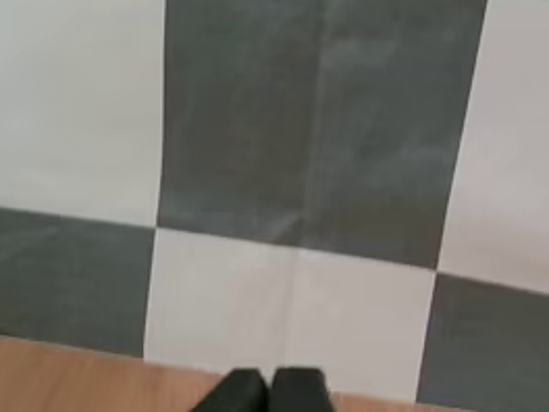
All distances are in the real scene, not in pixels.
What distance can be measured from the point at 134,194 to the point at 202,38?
97 mm

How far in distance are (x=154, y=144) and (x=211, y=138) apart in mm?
31

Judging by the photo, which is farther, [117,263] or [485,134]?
[117,263]

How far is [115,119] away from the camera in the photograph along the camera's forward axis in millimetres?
434

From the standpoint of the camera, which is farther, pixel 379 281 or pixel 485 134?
pixel 379 281

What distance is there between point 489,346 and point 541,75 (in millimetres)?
157

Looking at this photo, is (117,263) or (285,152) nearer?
(285,152)

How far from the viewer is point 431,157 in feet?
1.323

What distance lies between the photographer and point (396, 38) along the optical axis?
0.382m

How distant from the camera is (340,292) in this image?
44.8 centimetres

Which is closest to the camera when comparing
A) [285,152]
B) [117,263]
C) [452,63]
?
[452,63]

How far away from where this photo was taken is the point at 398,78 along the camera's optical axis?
39.0 cm

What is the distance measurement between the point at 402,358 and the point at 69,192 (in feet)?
0.675

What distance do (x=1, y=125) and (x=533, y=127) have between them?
0.912ft

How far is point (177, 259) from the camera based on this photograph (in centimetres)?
45.8

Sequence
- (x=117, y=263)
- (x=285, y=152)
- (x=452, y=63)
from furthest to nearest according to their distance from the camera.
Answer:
(x=117, y=263) > (x=285, y=152) > (x=452, y=63)

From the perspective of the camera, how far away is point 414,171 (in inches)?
16.11

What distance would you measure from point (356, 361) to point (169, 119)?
6.71 inches

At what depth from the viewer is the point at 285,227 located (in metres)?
0.441

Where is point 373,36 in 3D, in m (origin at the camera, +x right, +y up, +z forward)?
(0.048, 0.082, 0.385)

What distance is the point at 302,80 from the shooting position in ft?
1.325

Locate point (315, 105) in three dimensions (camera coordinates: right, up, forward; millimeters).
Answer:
(21, 51, 408)

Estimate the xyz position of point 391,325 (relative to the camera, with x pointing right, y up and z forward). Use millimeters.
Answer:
(66, -67, 448)
